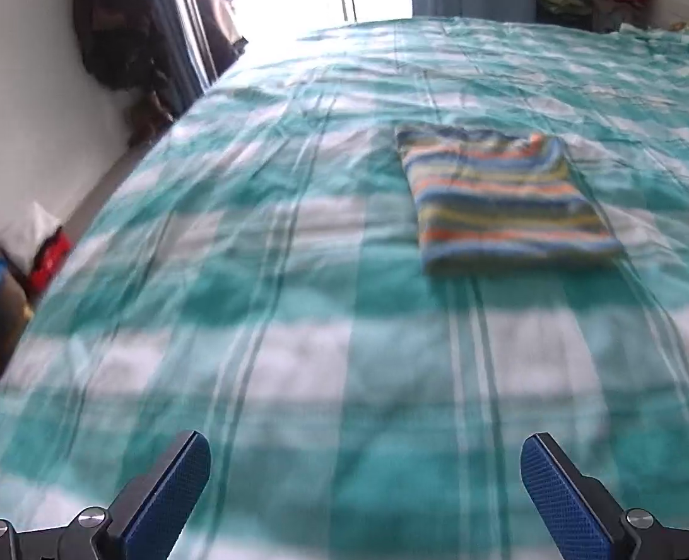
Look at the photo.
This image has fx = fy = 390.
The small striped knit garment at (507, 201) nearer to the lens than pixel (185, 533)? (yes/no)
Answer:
No.
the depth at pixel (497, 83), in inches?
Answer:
Its depth is about 26.8 in.
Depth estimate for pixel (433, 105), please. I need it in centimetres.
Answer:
I'd say 59.8 cm.
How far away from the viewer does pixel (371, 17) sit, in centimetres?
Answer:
244.3 cm.
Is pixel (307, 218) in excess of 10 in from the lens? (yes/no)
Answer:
Yes.
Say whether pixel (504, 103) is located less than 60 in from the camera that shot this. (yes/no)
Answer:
Yes.
